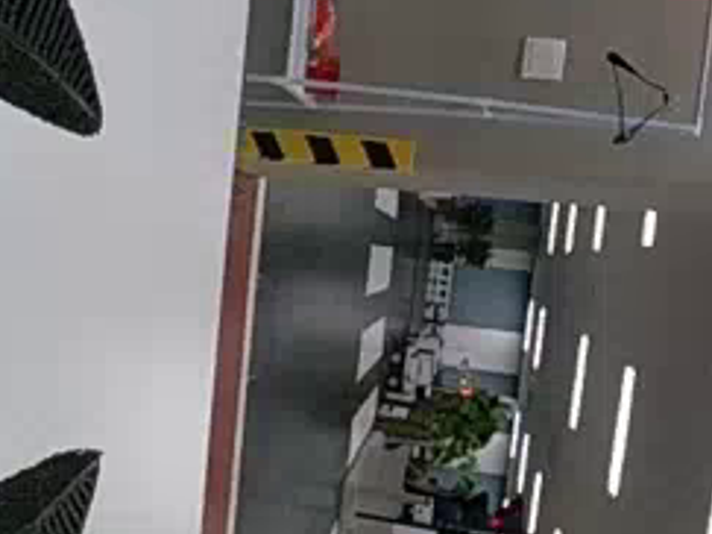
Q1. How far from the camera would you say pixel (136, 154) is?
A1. 14.9 in

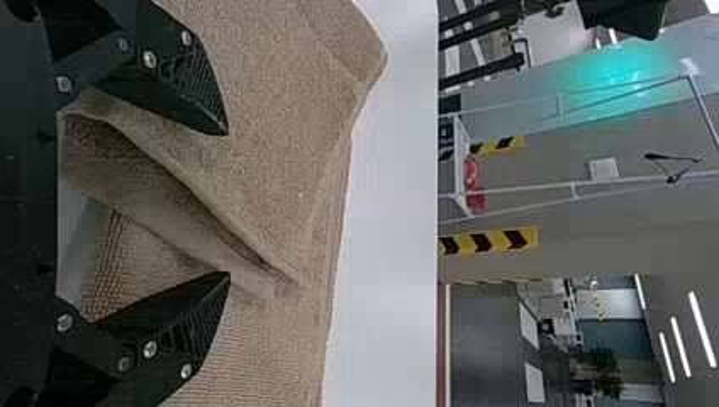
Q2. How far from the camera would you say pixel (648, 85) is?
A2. 77.2 in

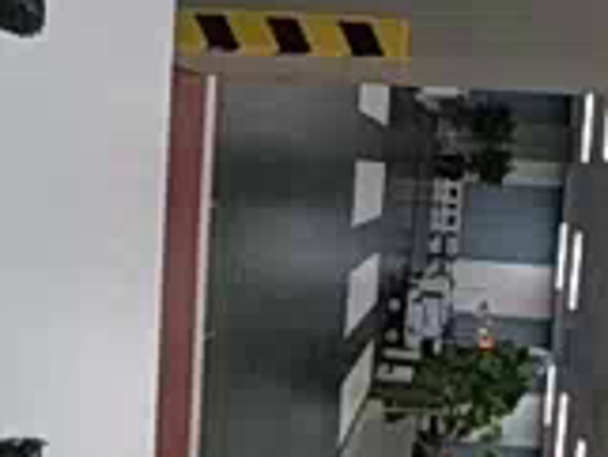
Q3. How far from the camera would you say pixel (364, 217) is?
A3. 293.9 in

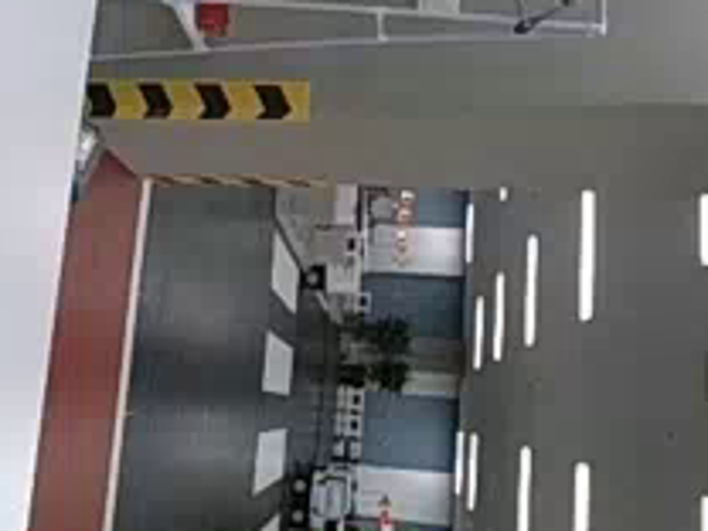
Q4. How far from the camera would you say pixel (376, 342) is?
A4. 520.0 in

